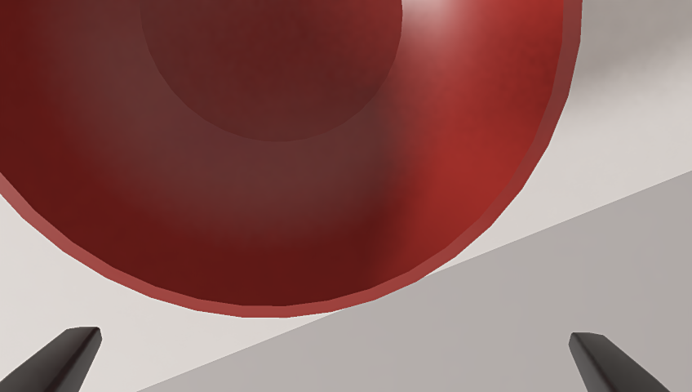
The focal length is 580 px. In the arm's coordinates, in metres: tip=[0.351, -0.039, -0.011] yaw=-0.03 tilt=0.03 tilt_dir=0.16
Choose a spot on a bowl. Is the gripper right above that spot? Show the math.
Bowl: pixel (275, 138)
Where the gripper would land: (334, 268)
Error right in the image ≈ -0.015 m
Error up in the image ≈ 0.020 m
Image right, in the arm's axes = (cos(yaw), sin(yaw)) = (cos(-0.03), sin(-0.03)) = (1.000, -0.030)
Image up, in the arm's axes = (-sin(yaw), cos(yaw)) = (0.030, 1.000)
Move = error right · image right + error up · image up = -0.015 · (1.000, -0.030) + 0.020 · (0.030, 1.000) = (-0.014, 0.020) m
New position = tip + move = (0.351, -0.039) + (-0.014, 0.020) = (0.337, -0.019) m
Distance to move = √((-0.014)² + 0.020²) = 0.024 m
Lined up (within 0.02 m)? 0.024 ≥ 0.02, so no
